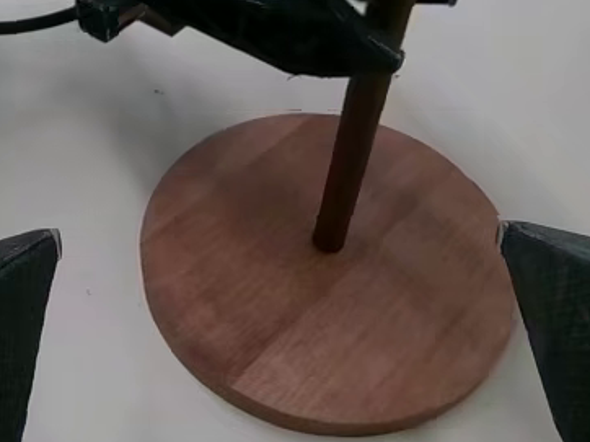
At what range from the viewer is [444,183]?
10.62 inches

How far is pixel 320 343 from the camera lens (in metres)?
0.216

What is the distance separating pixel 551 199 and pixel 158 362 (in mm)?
179

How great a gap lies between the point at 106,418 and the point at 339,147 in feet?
0.363

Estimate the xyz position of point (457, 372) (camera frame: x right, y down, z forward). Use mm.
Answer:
(51, 49, 217)

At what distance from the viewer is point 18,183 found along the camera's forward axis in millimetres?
250

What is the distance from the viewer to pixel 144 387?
206 mm

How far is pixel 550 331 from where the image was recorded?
0.294 feet

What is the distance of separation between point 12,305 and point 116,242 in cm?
16.4

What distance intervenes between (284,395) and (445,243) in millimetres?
89

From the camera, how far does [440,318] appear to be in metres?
0.229

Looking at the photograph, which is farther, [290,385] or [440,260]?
[440,260]

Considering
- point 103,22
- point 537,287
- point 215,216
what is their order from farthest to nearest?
point 215,216, point 103,22, point 537,287

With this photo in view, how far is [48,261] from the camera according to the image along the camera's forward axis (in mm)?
95

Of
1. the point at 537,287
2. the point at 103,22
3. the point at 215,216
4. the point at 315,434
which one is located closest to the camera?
the point at 537,287

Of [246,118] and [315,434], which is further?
[246,118]

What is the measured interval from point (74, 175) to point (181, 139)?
0.162 ft

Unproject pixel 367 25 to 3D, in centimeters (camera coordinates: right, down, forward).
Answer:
(1.8, -4.8, 15.8)

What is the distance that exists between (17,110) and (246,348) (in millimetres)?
156

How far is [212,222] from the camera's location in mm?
240

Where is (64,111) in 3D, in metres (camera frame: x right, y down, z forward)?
(-0.104, -0.049, 0.279)

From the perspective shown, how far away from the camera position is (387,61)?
6.20 inches

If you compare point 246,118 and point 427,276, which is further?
point 246,118
